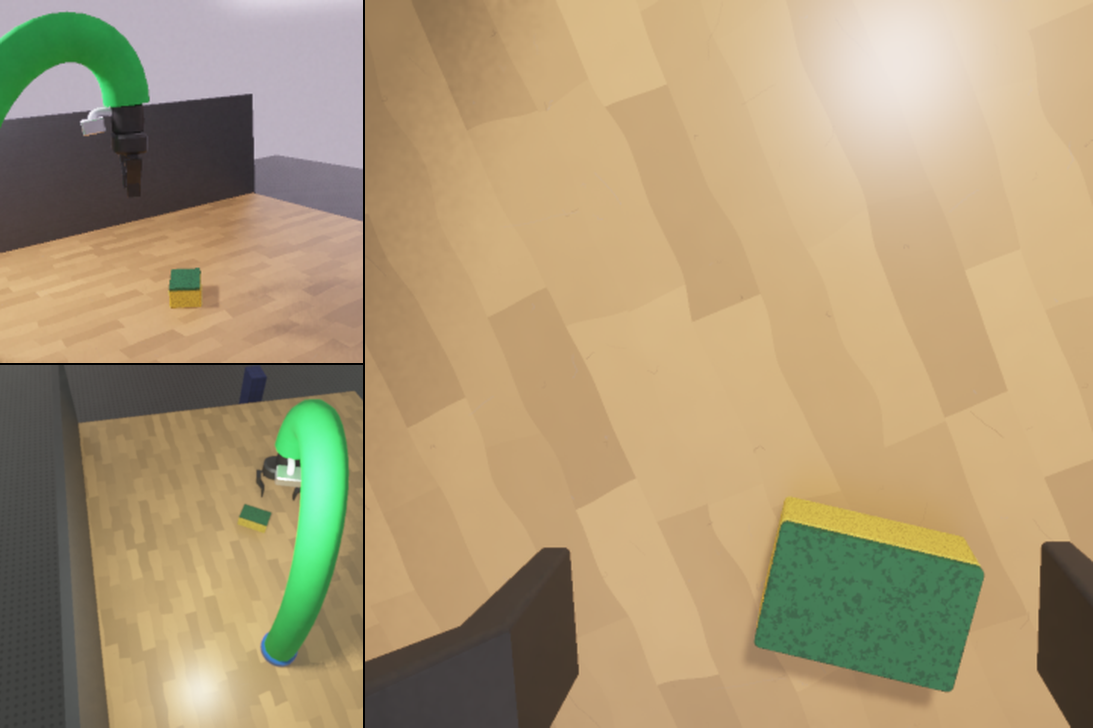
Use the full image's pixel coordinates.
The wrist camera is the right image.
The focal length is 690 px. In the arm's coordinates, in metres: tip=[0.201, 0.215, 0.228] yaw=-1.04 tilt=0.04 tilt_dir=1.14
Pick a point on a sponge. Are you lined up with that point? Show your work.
Sponge: pixel (869, 595)
Where the gripper would land: (811, 390)
Gap right in the picture ≈ 0.024 m
Gap up in the picture ≈ -0.084 m
Picture right, in the arm's axes = (cos(yaw), sin(yaw)) = (cos(-1.04), sin(-1.04)) = (0.506, -0.862)
Picture up, in the arm's axes = (-sin(yaw), cos(yaw)) = (0.862, 0.506)
Move = gap right × picture right + gap up × picture up = 0.024 × (0.506, -0.862) + (-0.084) × (0.862, 0.506) = (-0.060, -0.063) m
New position = tip + move = (0.201, 0.215) + (-0.060, -0.063) = (0.141, 0.152) m
Length of the move = √((-0.060)² + (-0.063)²) = 0.087 m
Lined up (within 0.02 m)? 0.087 ≥ 0.02, so no
